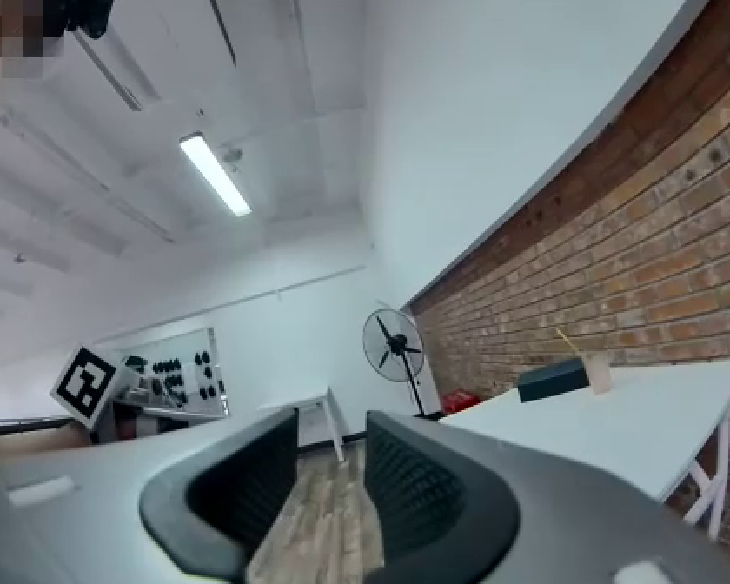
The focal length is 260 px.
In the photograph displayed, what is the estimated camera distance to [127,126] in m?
1.539

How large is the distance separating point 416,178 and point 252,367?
2.987m

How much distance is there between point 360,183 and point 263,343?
8.037 ft

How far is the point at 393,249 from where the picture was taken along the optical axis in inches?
107.70

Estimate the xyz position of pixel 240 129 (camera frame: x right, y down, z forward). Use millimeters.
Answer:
(-1120, -1517, 2026)

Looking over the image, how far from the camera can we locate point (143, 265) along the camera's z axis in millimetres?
3396

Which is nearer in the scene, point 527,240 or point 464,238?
point 527,240

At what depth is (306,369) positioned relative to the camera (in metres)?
3.256

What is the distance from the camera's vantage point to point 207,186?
2703 millimetres

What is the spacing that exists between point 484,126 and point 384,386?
3013mm

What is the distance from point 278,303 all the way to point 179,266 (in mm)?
1754

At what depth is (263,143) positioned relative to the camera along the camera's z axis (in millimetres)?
2241

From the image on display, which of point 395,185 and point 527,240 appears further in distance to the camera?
point 395,185

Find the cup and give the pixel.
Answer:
[602,372]

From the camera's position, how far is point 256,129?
6.842 feet

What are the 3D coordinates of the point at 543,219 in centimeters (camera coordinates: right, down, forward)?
(71.2, -27.9, 94.0)

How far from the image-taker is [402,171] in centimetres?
182.1

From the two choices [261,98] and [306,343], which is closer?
[261,98]
